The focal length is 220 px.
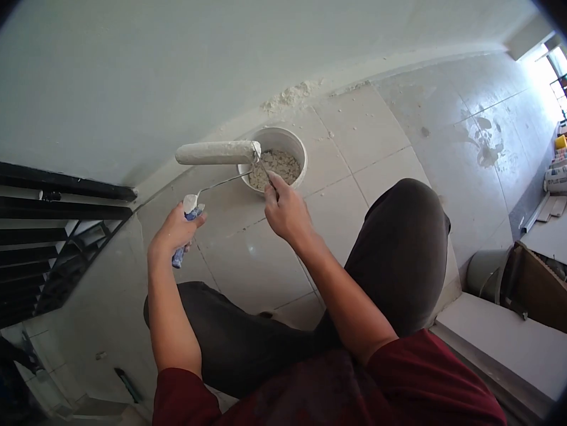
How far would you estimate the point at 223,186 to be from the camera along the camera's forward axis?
2.335 feet

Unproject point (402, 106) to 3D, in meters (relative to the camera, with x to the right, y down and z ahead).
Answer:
(0.525, -0.468, 0.773)

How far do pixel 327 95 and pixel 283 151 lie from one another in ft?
0.954

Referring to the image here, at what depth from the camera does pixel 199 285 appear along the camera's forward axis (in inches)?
17.29

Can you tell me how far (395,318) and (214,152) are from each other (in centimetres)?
51.4

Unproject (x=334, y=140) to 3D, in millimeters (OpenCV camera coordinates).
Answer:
(182, -257, 733)

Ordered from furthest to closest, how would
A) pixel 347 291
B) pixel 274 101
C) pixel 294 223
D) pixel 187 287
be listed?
pixel 274 101
pixel 187 287
pixel 294 223
pixel 347 291

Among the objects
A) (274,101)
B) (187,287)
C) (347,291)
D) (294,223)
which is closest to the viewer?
(347,291)

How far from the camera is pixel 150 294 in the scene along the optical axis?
307mm

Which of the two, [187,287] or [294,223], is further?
[187,287]

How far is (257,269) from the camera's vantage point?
2.443 ft

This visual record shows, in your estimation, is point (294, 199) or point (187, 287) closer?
point (294, 199)

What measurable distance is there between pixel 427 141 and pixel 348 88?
40.9 cm

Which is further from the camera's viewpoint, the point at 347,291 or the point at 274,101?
the point at 274,101

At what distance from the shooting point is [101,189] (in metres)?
0.524

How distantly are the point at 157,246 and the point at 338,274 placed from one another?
0.307 metres

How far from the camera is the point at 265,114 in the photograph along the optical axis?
0.706 m

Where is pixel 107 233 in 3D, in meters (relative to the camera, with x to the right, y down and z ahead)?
(-0.673, 0.074, 0.635)

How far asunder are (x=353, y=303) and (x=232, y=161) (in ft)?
1.277

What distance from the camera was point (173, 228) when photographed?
0.366 meters

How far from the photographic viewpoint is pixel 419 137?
2.515 feet

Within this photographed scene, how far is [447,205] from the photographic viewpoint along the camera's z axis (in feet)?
2.406

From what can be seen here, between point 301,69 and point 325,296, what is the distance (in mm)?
763
